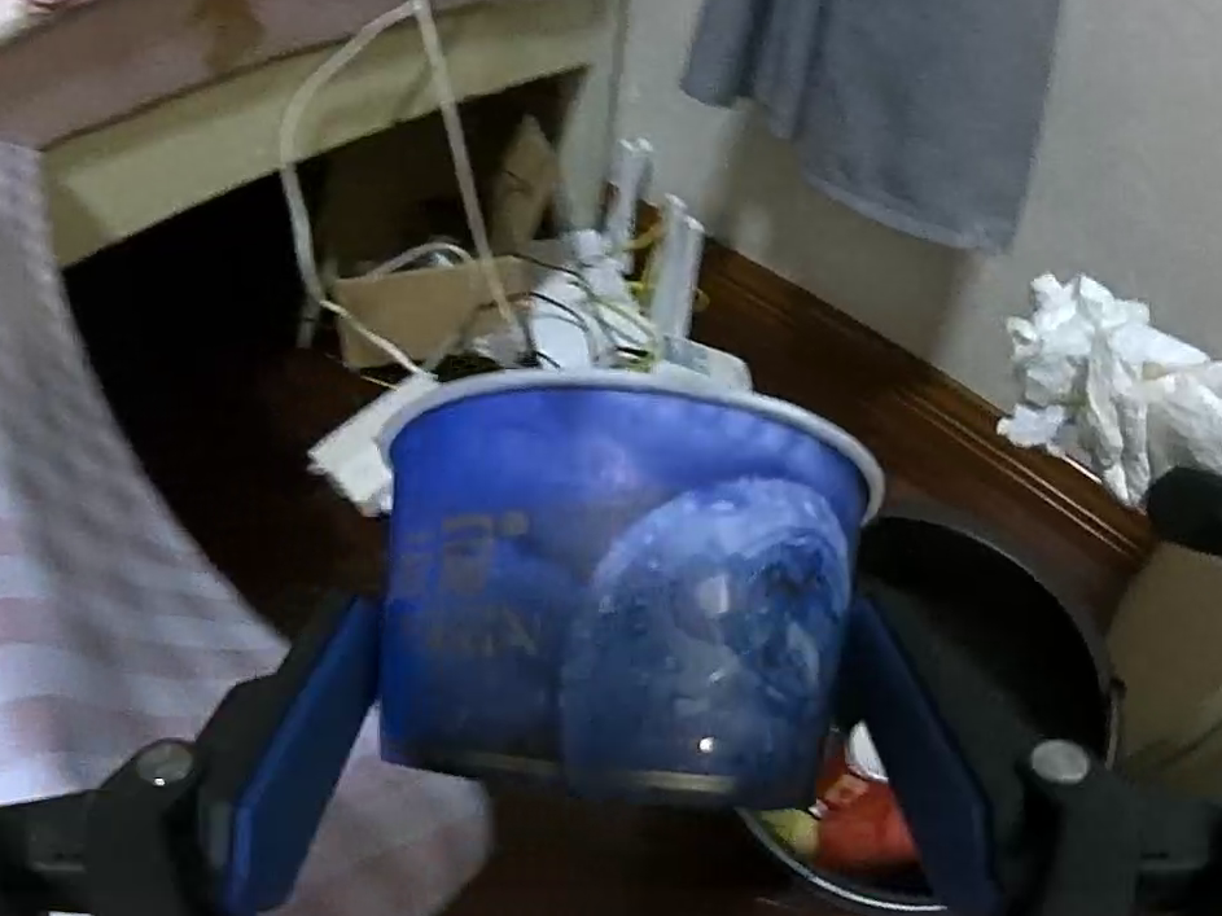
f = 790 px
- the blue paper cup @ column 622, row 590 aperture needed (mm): 63
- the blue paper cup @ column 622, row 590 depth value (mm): 91
